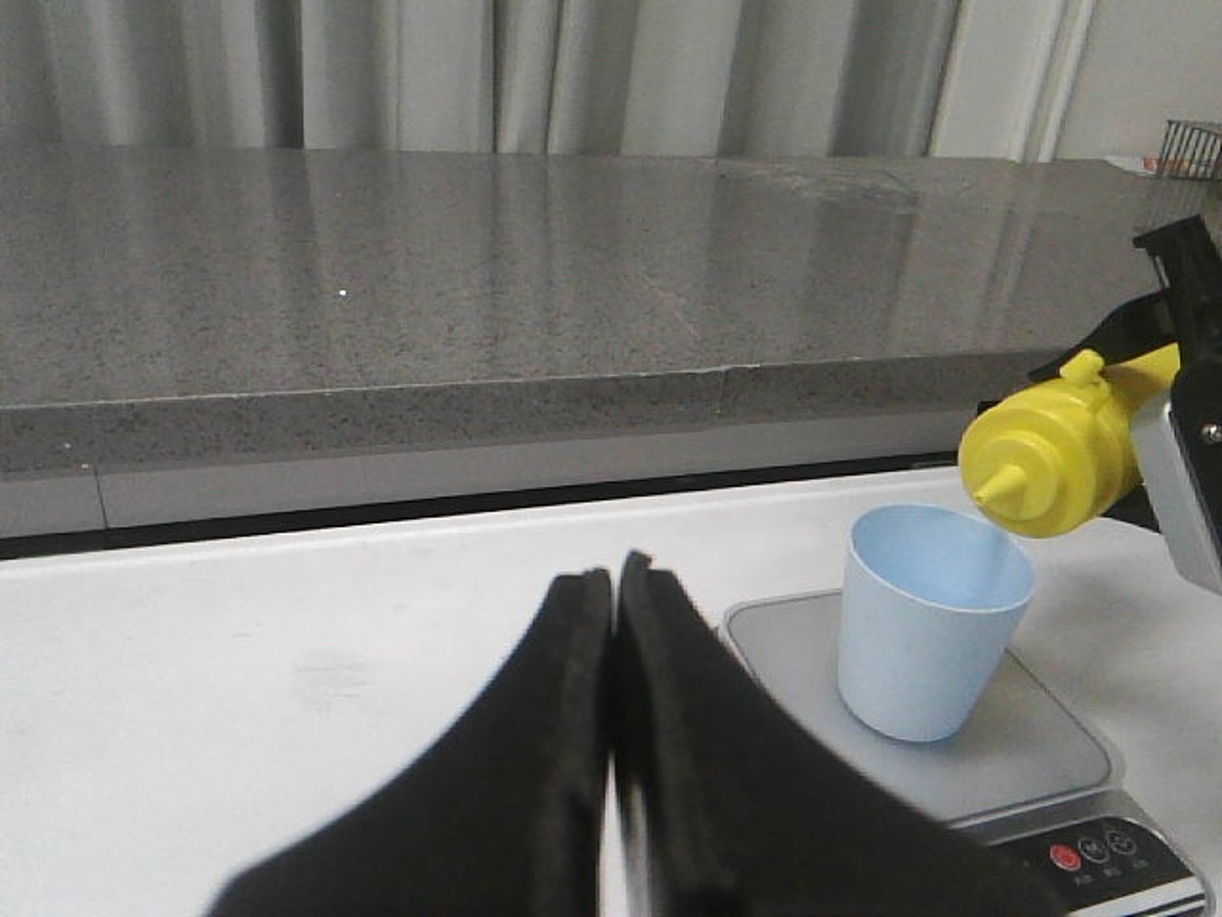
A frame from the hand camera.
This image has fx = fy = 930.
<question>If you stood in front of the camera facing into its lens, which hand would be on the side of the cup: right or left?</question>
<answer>left</answer>
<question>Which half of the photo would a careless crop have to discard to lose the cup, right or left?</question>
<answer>right</answer>
